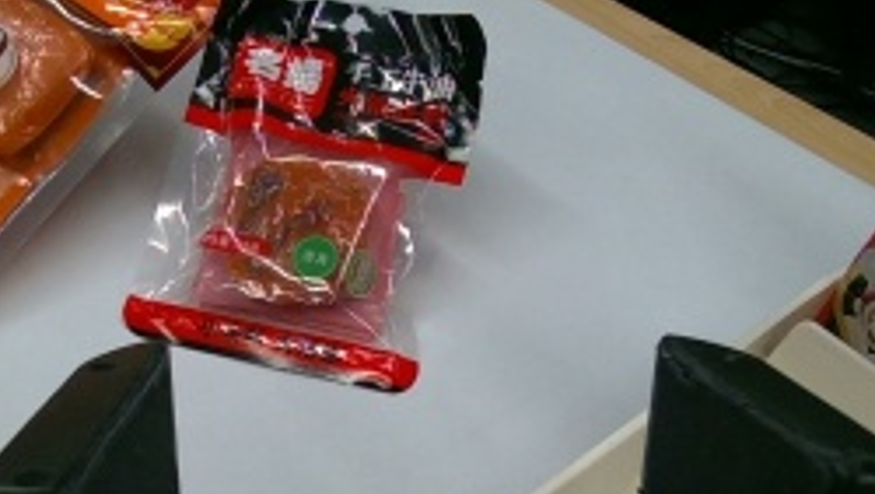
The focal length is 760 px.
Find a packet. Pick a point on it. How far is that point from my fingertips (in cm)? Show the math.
Where the fingertips would meet: at (409, 381), depth: about 11.2 cm
Packet: at (330, 110), depth: about 30.4 cm
Ahead = object depth - fingertip depth = 30.4 - 11.2 = 19.2 cm
Right of the fingertips: about -1.6 cm
Down from the fingertips: about -9.7 cm
Distance = sqrt(ahead^2 + right^2 + down^2) = sqrt(19.2^2 + (-1.6)^2 + (-9.7)^2) = 21.6 cm
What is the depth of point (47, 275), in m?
0.311
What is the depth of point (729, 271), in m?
0.328
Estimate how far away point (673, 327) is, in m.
0.306
